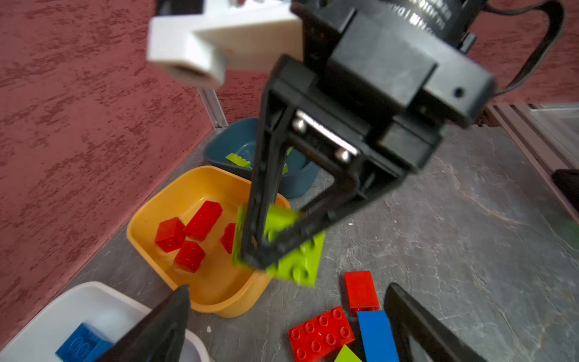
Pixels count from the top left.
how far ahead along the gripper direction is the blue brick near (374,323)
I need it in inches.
2.2 inches

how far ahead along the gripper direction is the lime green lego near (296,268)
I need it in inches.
0.9 inches

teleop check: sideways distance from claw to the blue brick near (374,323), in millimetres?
right: 87 millimetres

